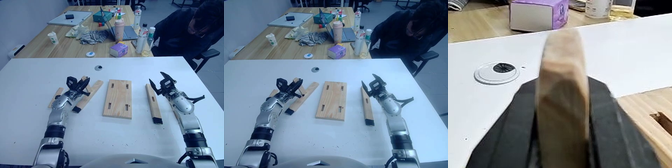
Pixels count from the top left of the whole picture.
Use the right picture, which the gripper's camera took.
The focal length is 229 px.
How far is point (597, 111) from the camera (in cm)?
6.7
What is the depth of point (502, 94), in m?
0.23
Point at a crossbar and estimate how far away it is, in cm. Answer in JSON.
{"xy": [560, 88], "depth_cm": 5.9}
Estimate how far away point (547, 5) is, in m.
0.44
